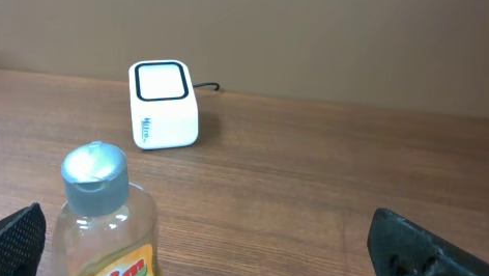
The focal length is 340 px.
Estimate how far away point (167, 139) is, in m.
0.467
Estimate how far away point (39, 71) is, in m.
0.727
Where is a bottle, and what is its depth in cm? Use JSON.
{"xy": [105, 231], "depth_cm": 16.9}
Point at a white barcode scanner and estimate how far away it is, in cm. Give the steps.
Position in the image: (163, 101)
Edge pixels: (130, 106), (196, 101)
Size in the image = sqrt((196 - 130)**2 + (106 - 101)**2) = 66 px
Real size ~ 9.0 cm
Depth = focal length * real size / size in the image = 340 * 9.0 / 66 = 46.4 cm
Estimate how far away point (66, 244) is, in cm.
17.2
